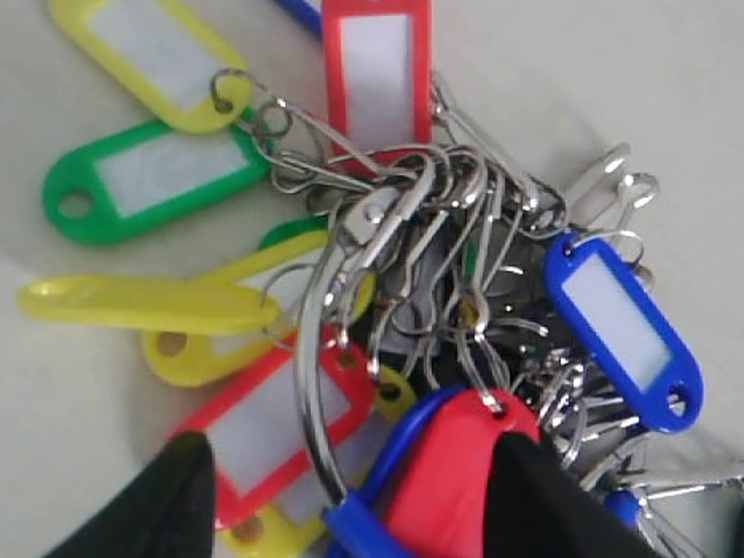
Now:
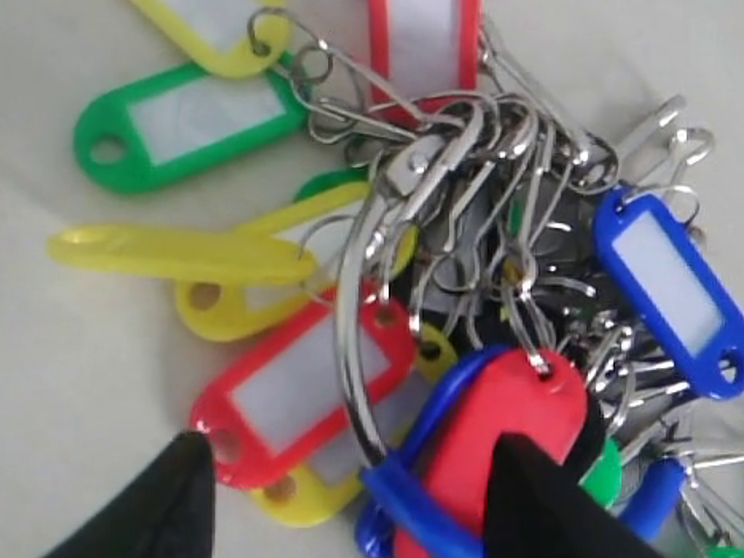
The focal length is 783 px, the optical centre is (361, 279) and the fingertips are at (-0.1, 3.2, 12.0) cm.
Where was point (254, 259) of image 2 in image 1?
[218, 306]
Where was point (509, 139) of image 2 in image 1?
[460, 189]
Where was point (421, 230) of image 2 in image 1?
[379, 275]
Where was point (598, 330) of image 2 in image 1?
[550, 369]
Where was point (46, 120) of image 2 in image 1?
[16, 176]
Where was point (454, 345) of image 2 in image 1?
[413, 385]
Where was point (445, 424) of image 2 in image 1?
[404, 464]
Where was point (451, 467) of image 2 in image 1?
[411, 506]
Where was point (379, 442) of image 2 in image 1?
[340, 482]
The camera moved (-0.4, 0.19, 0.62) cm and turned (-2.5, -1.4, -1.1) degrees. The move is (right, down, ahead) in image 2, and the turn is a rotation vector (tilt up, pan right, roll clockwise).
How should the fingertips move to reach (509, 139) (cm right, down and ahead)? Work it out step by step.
In image 1: (460, 189)
Lens distortion: small
Corrected for the turn = (460, 189) rotated by (2.5, 1.4, 1.1) degrees = (482, 156)
Shift in x = 482 - 509 = -27 px
Pixels from centre = 482 - 361 = 121 px
Depth = (focal length × move right - pixels from centre × move ahead) / shift = (783 × (-0.4) - 121 × 0.62) / (-27) = (-313.2 - 75.02) / (-27) = -388.22 / (-27) = 14.4 cm
Right of the camera = (x - centre x) × depth / focal length = (509 - 361) × 14.4 / 783 = 2.7 cm
Down from the camera = (y - centre y) × depth / focal length = (139 - 279) × 14.4 / 783 = -2.6 cm
From the fingertips = (right, down, depth) - fingertips = (2.7, -2.6, 14.4) - (-0.1, 3.2, 12.0) = (2.8, -5.8, 2.4) cm
Would the fingertips close on that exact spot? no
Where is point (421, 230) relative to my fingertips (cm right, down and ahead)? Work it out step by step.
In image 1: (379, 275)
Lens distortion: small
Corrected for the turn = (379, 275) rotated by (2.5, 1.4, 1.1) degrees = (399, 241)
Shift in x = 399 - 421 = -22 px
Pixels from centre = 399 - 361 = 38 px
Depth = (focal length × move right - pixels from centre × move ahead) / shift = (783 × (-0.4) - 38 × 0.62) / (-22) = (-313.2 - 23.56) / (-22) = -336.76 / (-22) = 15.3 cm
Right of the camera = (x - centre x) × depth / focal length = (421 - 361) × 15.3 / 783 = 1.2 cm
Down from the camera = (y - centre y) × depth / focal length = (230 - 279) × 15.3 / 783 = -1.0 cm
From the fingertips = (right, down, depth) - fingertips = (1.2, -1.0, 15.3) - (-0.1, 3.2, 12.0) = (1.3, -4.2, 3.3) cm
Would the fingertips close on that exact spot? no
